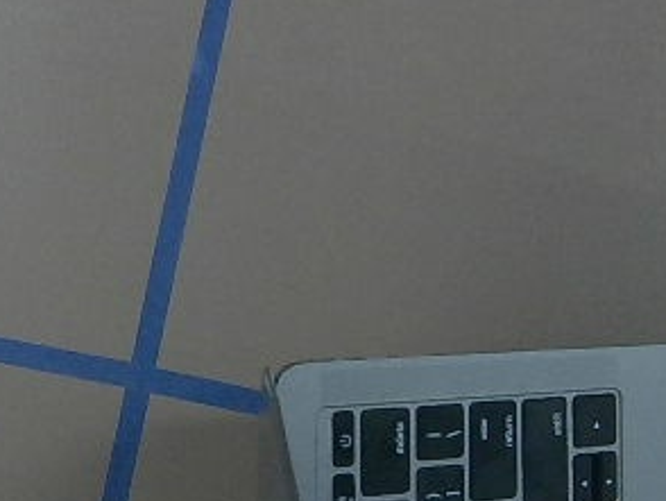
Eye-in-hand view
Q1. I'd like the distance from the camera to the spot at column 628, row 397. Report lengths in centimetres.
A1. Approximately 38.4 centimetres

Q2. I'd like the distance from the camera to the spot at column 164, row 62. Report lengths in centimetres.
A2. Approximately 41.8 centimetres

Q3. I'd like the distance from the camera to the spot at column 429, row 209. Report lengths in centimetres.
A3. Approximately 42.1 centimetres

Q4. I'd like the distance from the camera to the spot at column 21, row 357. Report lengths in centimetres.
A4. Approximately 40.5 centimetres

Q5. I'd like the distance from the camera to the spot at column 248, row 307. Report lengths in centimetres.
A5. Approximately 41.2 centimetres

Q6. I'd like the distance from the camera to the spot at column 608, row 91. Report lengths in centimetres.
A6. Approximately 43.0 centimetres

